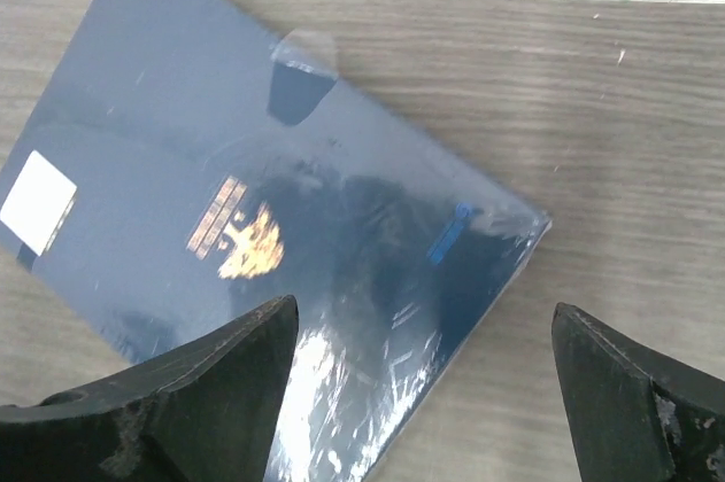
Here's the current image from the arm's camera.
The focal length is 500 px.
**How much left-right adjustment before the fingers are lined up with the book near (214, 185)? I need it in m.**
0.083 to the left

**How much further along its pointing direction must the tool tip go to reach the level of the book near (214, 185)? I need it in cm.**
6.3

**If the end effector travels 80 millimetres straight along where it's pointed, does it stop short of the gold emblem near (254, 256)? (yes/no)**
no

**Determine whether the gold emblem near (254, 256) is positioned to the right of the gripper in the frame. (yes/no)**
no

